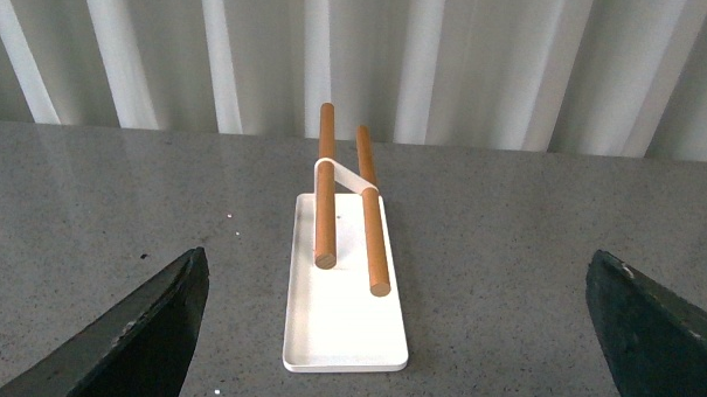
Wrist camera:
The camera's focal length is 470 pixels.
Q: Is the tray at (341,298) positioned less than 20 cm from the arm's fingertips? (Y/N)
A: N
